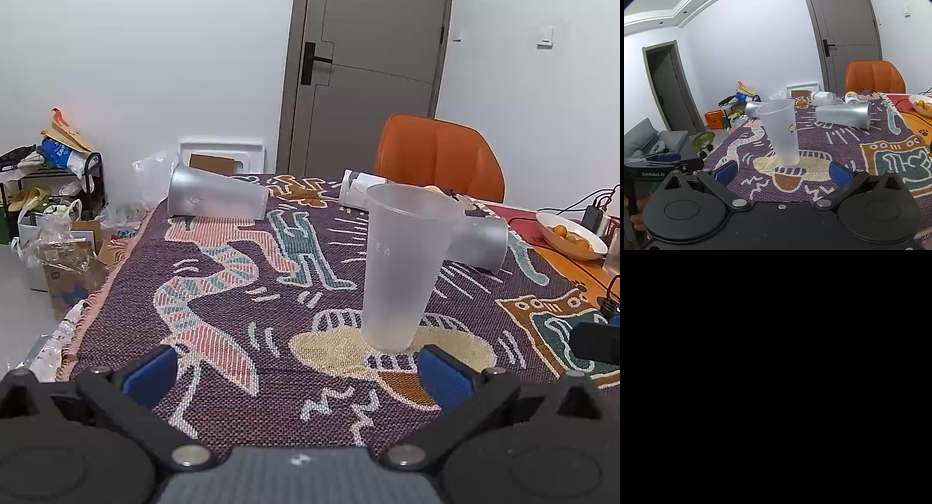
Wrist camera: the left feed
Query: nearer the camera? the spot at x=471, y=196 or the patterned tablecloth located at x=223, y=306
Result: the patterned tablecloth located at x=223, y=306
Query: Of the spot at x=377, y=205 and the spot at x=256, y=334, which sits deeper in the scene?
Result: the spot at x=256, y=334
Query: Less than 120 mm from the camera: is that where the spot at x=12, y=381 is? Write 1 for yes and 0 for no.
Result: 1
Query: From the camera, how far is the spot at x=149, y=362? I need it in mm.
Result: about 108 mm
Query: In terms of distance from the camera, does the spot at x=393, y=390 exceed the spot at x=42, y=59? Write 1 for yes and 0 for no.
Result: 0
